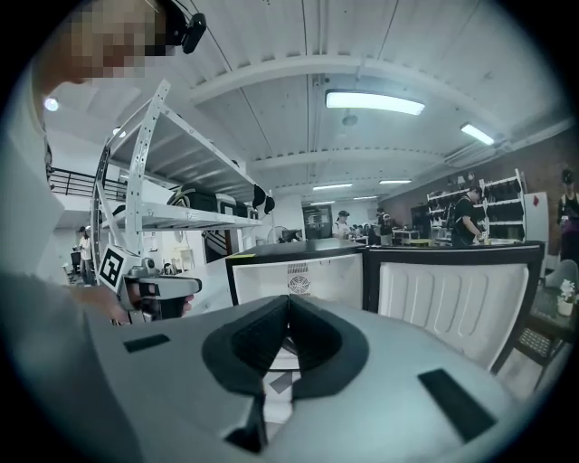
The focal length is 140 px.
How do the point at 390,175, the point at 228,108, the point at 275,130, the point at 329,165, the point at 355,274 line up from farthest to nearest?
the point at 390,175, the point at 329,165, the point at 275,130, the point at 228,108, the point at 355,274

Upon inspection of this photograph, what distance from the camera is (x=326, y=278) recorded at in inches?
22.26

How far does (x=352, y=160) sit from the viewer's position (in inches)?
107.59

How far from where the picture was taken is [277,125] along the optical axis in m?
1.785

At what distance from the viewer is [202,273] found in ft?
3.310

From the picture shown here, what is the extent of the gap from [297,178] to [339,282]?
404.1 cm

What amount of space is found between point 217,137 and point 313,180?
331.9 cm

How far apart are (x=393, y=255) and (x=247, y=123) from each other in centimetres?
228.3

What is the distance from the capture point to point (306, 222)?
209.24 inches

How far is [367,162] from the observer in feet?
10.149

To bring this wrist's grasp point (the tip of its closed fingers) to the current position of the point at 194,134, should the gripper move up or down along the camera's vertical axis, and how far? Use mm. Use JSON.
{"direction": "up", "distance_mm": 535}

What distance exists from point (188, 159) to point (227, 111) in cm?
123.2

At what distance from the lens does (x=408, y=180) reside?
3.298 metres

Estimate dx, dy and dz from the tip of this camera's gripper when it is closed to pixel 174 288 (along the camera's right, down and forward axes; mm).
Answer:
(-172, 40, 61)

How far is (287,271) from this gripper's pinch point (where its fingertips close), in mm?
490

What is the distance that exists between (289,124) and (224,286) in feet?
7.378

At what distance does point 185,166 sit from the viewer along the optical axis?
813 mm

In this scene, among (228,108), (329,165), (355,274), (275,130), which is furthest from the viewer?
(329,165)

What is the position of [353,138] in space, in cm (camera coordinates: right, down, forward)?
(123.3, -172.9, 218.2)

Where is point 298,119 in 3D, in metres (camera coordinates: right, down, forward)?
(0.141, -1.620, 1.698)

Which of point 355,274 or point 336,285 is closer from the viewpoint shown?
point 355,274

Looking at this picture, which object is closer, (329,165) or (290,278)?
(290,278)

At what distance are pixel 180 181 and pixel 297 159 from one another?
232.1 centimetres

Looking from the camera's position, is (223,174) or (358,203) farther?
(358,203)

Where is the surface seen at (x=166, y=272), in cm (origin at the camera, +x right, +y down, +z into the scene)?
(-343.0, 122.0, 301.2)

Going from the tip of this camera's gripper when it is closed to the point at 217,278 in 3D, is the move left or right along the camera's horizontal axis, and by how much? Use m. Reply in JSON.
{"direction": "left", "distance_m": 0.501}

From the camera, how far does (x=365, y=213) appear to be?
16.734 feet
